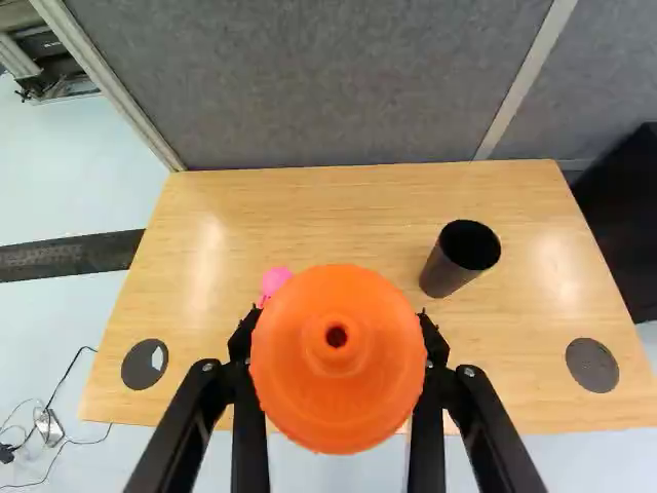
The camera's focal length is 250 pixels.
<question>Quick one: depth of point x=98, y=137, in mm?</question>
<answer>1907 millimetres.</answer>
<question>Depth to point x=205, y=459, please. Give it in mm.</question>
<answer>959 millimetres.</answer>
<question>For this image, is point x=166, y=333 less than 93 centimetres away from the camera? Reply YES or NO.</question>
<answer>YES.</answer>
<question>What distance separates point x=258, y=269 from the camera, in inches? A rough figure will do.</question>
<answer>22 inches.</answer>
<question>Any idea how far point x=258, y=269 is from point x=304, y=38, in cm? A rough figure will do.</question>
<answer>46 centimetres.</answer>
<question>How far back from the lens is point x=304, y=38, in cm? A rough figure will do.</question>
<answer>44 centimetres.</answer>
